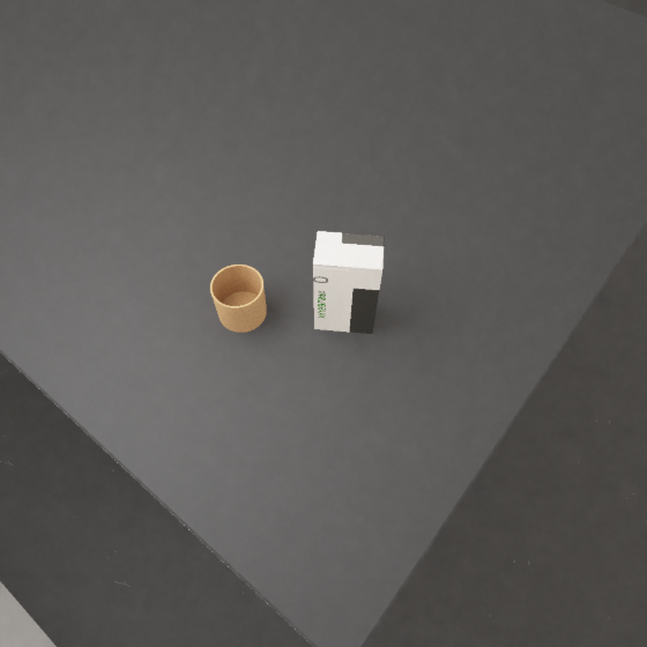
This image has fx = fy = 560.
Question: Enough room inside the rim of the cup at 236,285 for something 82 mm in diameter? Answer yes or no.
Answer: no

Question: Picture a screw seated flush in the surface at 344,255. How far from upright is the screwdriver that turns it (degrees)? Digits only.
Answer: 0

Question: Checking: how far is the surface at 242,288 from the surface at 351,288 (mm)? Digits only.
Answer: 130

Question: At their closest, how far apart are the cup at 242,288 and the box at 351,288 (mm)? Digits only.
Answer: 47

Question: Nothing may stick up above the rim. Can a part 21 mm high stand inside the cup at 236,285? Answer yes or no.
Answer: yes

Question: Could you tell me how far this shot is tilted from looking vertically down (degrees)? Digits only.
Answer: 31

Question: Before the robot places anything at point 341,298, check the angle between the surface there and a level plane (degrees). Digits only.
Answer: 90

